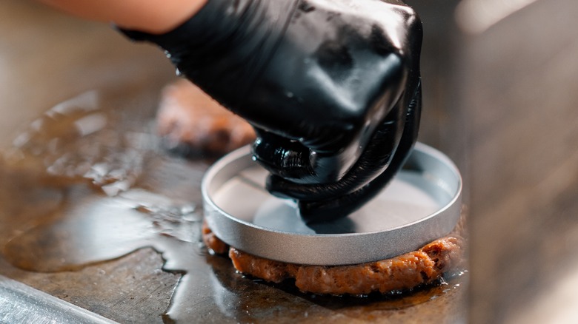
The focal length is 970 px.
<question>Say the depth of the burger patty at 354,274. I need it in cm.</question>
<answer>41.1</answer>
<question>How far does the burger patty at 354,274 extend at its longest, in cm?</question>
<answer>10.9</answer>
